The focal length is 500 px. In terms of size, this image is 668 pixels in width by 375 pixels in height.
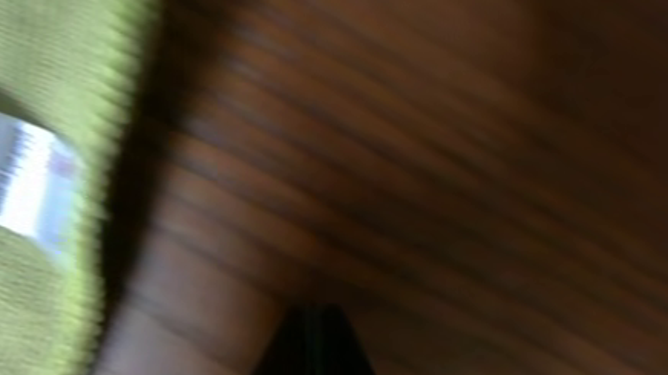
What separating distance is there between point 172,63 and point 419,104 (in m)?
0.050

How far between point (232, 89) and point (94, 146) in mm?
28

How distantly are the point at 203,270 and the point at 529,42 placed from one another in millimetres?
81

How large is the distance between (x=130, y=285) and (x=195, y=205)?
21mm

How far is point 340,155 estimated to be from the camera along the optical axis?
101 millimetres

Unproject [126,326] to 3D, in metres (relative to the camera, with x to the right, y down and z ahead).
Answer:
(-0.042, 0.028, 0.100)

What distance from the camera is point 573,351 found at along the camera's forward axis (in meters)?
0.112

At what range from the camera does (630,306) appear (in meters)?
0.112

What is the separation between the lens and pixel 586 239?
0.357ft

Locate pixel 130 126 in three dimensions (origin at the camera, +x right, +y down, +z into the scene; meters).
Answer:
(-0.040, -0.012, 0.095)

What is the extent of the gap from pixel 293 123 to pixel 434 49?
3.2 cm

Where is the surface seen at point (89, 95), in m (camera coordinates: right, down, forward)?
(-0.045, -0.017, 0.089)

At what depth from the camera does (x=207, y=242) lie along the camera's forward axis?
3.94 inches

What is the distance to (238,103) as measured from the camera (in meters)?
0.097

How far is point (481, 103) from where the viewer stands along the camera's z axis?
10.2 centimetres

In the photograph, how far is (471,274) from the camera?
0.107 m

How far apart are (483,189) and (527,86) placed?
0.023 meters

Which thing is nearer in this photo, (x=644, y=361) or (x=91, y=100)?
(x=91, y=100)

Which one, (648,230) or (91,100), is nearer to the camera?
(91,100)

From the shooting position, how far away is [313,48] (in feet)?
0.319
